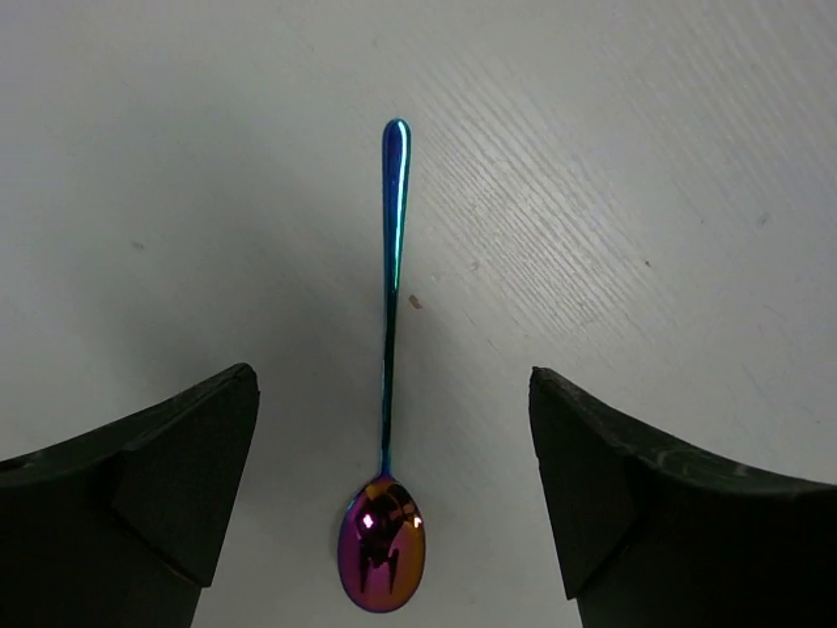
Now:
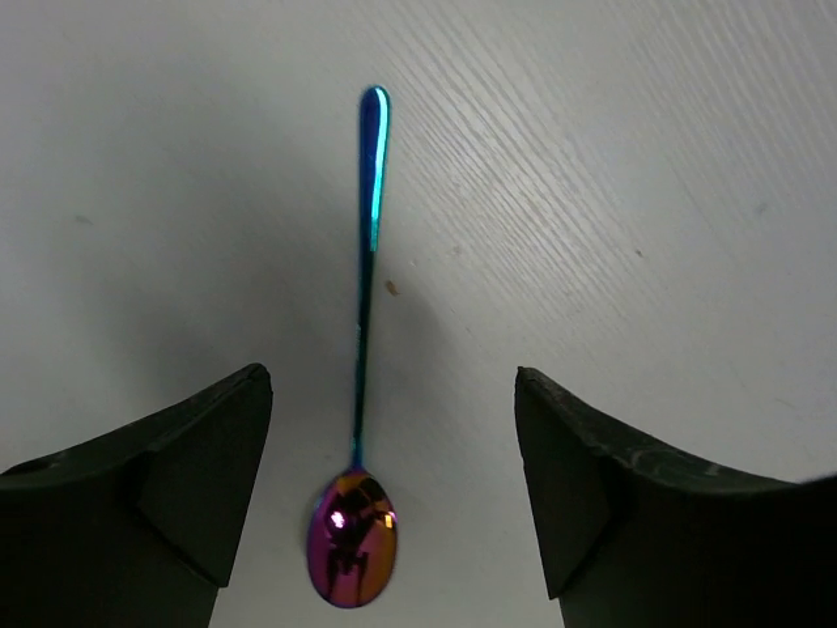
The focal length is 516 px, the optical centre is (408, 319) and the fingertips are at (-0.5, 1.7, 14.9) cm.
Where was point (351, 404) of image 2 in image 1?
[379, 414]
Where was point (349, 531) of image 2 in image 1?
[379, 532]
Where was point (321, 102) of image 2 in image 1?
[348, 135]
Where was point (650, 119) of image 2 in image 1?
[651, 140]
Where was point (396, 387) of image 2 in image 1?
[422, 398]
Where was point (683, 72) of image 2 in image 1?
[679, 97]
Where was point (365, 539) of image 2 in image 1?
[395, 539]
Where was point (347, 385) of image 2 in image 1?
[374, 396]
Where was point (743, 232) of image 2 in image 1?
[747, 242]
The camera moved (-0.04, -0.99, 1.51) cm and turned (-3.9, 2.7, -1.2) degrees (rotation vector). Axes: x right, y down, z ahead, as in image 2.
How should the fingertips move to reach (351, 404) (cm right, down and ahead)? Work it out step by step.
Match in image 1: (379, 414)
Lens distortion: small
With the camera's turn undone = (379, 414) rotated by (3.9, -2.7, 1.2) degrees = (353, 377)
Disparity in y = 377 − 404 = -27 px
Pixels from centre = 377 − 319 = 58 px
Depth = (focal length × move down − pixels from centre × move ahead) ÷ disparity = (516 × (-0.99) − 58 × 1.51) ÷ (-27) = (-510.84 − 87.58) ÷ (-27) = -598.42 ÷ (-27) = 22.2 cm
Right of the camera = (x − centre x) × depth ÷ focal length = (351 − 408) × 22.2 ÷ 516 = -2.5 cm
Down from the camera = (y − centre y) × depth ÷ focal length = (404 − 319) × 22.2 ÷ 516 = 3.7 cm
From the fingertips = (right, down, depth) − fingertips = (-2.5, 3.7, 22.2) − (-0.5, 1.7, 14.9) = (-2.0, 2.0, 7.3) cm
Between the fingers? no
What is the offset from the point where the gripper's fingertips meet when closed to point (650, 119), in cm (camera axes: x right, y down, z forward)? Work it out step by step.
Match in image 1: (651, 140)
Lens distortion: small
With the camera's turn undone = (651, 140) rotated by (3.9, -2.7, 1.2) degrees = (632, 109)
Disparity in x = 632 − 650 = -18 px
Pixels from centre = 632 − 408 = 224 px
Depth = (focal length × move right − pixels from centre × move ahead) ÷ disparity = (516 × (-0.04) − 224 × 1.51) ÷ (-18) = (-20.64 − 338.24) ÷ (-18) = -358.88 ÷ (-18) = 19.9 cm
Right of the camera ≈ 9.5 cm
Down from the camera ≈ -7.8 cm
From the fingertips = (right, down, depth) − fingertips = (9.5, -7.8, 19.9) − (-0.5, 1.7, 14.9) = (10.0, -9.5, 5.0) cm
Between the fingers? no
